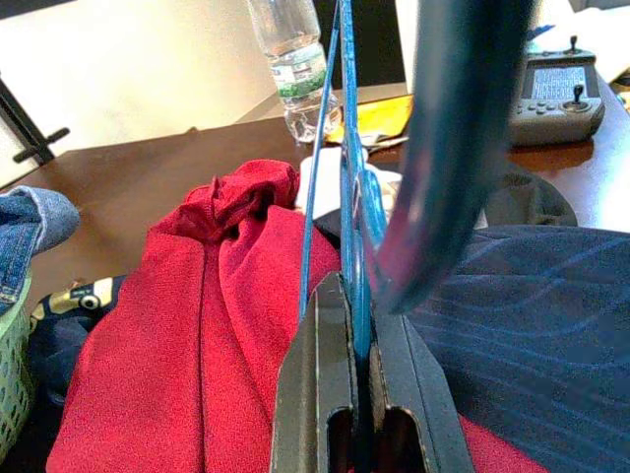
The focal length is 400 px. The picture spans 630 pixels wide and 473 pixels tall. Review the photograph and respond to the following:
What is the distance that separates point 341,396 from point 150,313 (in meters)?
0.186

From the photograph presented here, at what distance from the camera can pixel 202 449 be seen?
14.4cm

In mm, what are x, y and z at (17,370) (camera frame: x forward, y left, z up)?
(242, 184, -85)

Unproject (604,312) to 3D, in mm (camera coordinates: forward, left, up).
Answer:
(151, -110, -31)

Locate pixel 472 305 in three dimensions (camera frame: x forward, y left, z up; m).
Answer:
(0.161, -0.063, -0.030)

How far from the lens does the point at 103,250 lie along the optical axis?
460 mm

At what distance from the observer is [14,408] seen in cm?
23.6

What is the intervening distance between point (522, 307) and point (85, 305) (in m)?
0.296

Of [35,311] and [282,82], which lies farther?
[282,82]

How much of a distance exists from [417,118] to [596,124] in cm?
41.9

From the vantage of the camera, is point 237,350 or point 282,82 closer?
point 237,350

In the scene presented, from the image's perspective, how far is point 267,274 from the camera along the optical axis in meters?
0.208

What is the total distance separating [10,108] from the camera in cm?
110.8

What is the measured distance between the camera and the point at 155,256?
271 mm

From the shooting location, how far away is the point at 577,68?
0.451 metres

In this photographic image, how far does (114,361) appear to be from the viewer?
0.197 meters

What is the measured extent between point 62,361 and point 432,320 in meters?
0.245

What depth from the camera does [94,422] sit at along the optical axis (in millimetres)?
169

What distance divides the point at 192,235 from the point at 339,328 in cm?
26.5

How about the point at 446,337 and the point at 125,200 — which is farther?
the point at 125,200

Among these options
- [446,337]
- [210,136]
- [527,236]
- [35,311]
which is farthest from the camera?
[210,136]

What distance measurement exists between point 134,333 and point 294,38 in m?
0.413

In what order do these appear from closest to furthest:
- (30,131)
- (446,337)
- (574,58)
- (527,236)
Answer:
(446,337) < (527,236) < (574,58) < (30,131)
